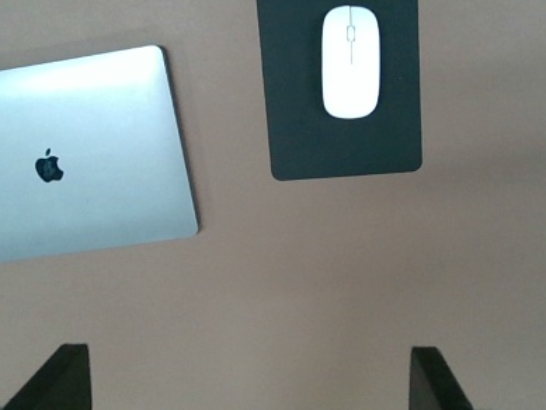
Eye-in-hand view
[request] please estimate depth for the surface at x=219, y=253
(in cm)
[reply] Roughly 63.4 centimeters
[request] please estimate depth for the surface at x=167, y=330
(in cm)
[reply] Roughly 66.8 centimeters
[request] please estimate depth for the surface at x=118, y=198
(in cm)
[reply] Roughly 61.2 centimeters
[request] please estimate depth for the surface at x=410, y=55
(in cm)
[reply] Roughly 55.8 centimeters
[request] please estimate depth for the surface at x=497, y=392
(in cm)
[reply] Roughly 67.1 centimeters
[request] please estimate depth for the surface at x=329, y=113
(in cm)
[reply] Roughly 57.8 centimeters
